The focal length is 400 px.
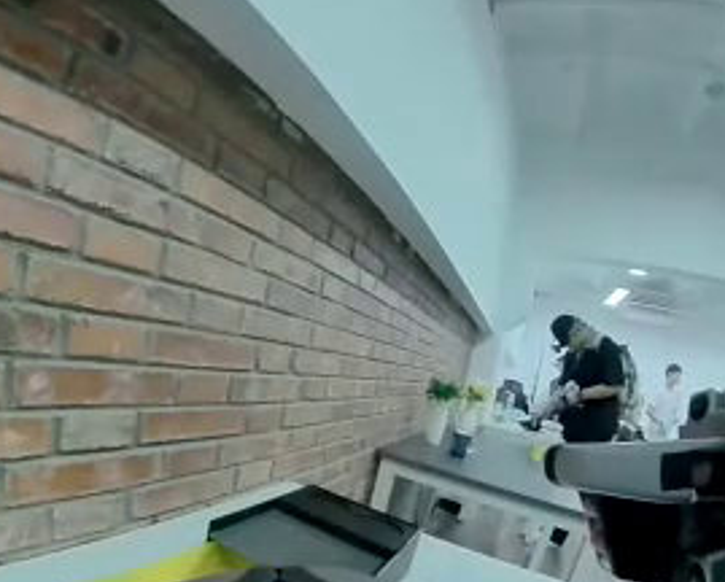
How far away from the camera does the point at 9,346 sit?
30.8 centimetres

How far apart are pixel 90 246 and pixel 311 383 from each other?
1.962 ft

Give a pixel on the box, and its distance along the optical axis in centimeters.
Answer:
[160, 567], 33.4 centimeters

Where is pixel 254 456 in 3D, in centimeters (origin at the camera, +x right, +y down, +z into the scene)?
(-20.0, 31.7, 71.4)

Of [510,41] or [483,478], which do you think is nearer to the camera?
[483,478]

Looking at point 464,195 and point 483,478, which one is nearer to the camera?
point 483,478

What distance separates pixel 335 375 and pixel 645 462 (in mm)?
855

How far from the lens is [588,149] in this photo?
123.71 inches

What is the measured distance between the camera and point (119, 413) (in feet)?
1.428

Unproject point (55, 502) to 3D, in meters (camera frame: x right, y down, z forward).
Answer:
(-0.352, 0.239, 0.341)

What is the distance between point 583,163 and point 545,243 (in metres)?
0.709

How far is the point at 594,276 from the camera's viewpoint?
167.06 inches

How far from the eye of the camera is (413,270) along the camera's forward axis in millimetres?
1504

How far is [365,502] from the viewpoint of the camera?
1356 millimetres

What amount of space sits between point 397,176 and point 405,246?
0.534 meters

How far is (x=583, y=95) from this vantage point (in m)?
2.813

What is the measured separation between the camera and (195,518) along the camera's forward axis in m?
0.545

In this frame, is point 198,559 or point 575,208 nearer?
point 198,559
